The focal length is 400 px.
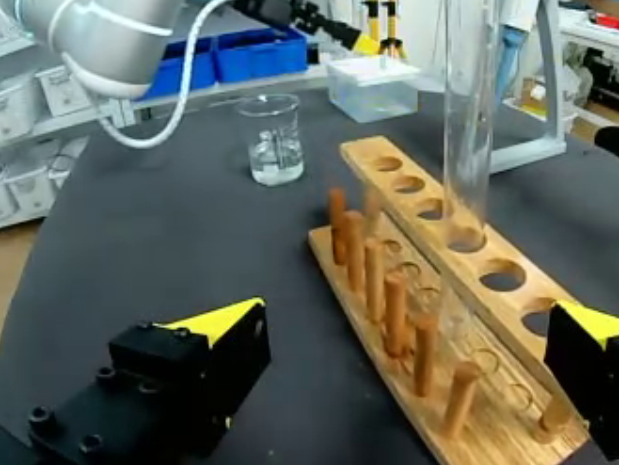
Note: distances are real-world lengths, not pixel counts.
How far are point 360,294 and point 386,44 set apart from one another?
1900 mm

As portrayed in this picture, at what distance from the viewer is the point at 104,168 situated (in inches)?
19.99

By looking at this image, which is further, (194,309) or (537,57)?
(537,57)

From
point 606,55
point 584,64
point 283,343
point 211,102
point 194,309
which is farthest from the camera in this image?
point 584,64

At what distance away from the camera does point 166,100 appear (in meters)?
1.648

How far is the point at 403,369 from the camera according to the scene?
0.208 metres

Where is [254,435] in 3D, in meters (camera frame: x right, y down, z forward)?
(-0.036, 0.113, 0.201)

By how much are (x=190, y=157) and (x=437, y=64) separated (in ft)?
7.930

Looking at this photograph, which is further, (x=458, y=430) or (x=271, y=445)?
(x=271, y=445)

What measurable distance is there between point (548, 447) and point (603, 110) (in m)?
3.284

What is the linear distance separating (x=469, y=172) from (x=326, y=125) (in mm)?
417

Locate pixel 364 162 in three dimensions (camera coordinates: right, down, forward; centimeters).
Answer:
(3.6, -4.6, 25.7)

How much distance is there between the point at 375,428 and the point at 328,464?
3.3 cm

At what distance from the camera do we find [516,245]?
0.293 m

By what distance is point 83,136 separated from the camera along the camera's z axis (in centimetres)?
191.1

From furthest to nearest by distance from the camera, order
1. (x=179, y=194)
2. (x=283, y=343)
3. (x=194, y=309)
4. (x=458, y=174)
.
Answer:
(x=179, y=194), (x=194, y=309), (x=283, y=343), (x=458, y=174)

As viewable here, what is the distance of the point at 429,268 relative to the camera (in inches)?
10.83

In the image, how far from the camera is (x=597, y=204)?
314mm

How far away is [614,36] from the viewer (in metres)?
1.271

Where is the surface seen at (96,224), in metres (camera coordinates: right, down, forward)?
(-0.235, 0.002, 0.391)

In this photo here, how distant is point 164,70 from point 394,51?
1.168 meters

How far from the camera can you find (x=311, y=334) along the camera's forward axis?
257mm

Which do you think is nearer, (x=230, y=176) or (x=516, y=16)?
(x=516, y=16)
